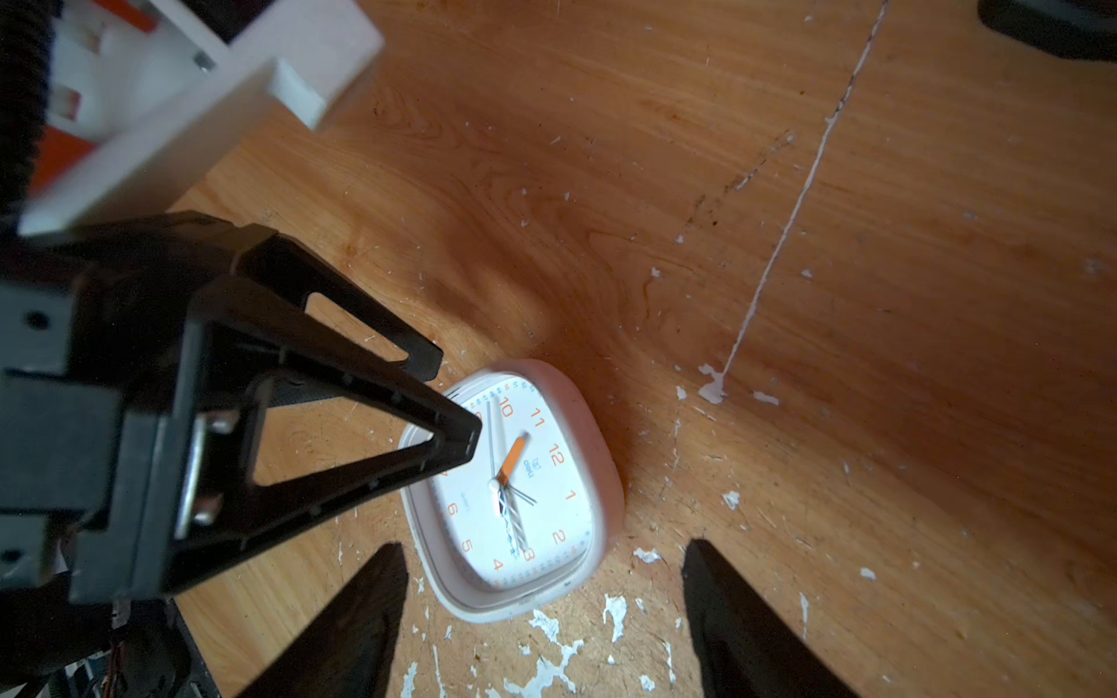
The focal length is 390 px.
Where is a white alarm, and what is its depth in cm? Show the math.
Position in the image: (518, 519)
Endpoints: (411, 530), (607, 447)
Apparent span = sqrt((607 - 411)^2 + (530 - 447)^2) = 213 px
Physical span ≈ 11.1 cm
Depth = focal length * physical span / apparent span = 390 * 11.1 / 213 = 20.3 cm
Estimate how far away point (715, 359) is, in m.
0.179
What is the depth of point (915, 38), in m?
0.164
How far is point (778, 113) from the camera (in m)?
0.181
